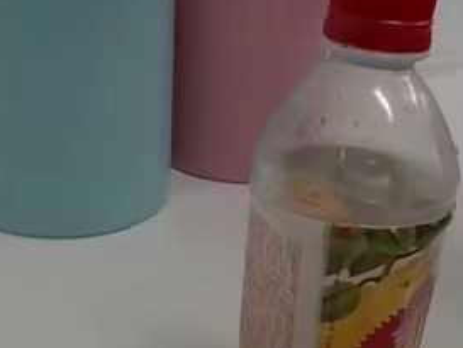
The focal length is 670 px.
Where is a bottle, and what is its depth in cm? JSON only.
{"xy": [350, 204], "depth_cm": 19.1}
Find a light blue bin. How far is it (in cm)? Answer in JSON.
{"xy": [44, 19], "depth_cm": 37.2}
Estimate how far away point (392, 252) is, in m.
0.198
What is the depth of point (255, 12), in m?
0.482
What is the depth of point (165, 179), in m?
0.492
